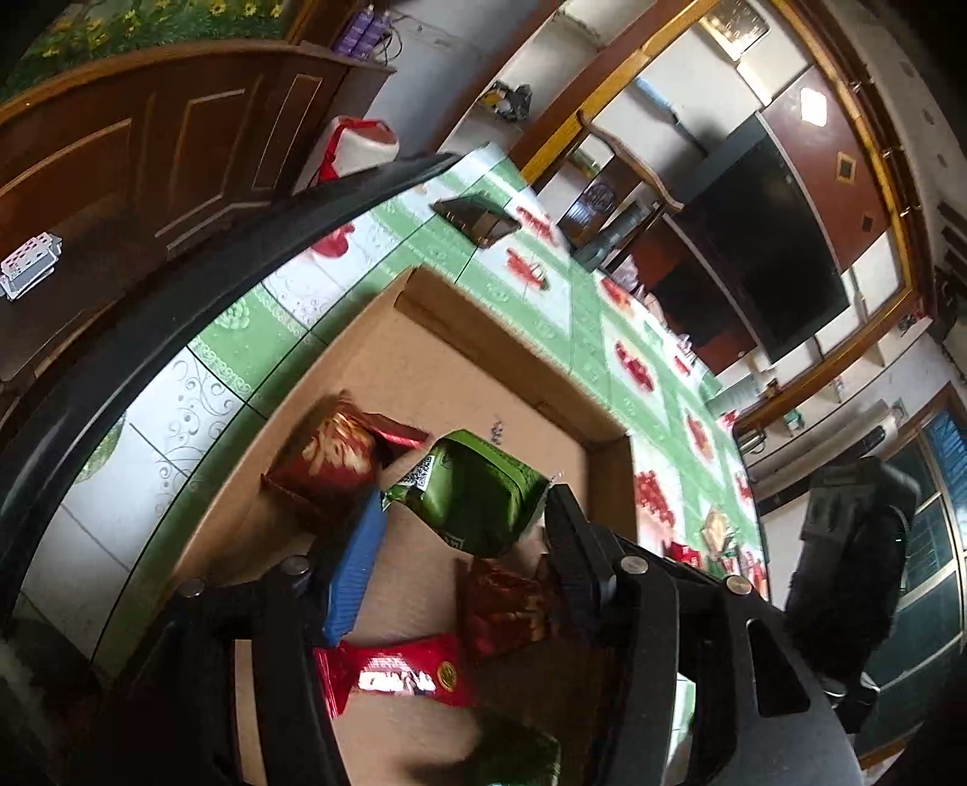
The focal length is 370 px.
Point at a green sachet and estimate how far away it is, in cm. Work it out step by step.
Pixel: (475, 495)
Edge pixels: (424, 458), (525, 531)
Span in pixels = √((525 - 424)² + (531 - 458)²) = 125 px
True span ≈ 4.1 cm
Depth = focal length × true span / span in pixels = 370 × 4.1 / 125 = 12.1 cm
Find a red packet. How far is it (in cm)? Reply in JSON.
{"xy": [428, 667], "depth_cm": 11.8}
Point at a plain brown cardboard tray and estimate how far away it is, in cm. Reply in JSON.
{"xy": [424, 358], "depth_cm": 23.5}
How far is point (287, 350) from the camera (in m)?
0.177
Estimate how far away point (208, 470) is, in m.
0.125
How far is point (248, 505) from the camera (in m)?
0.124
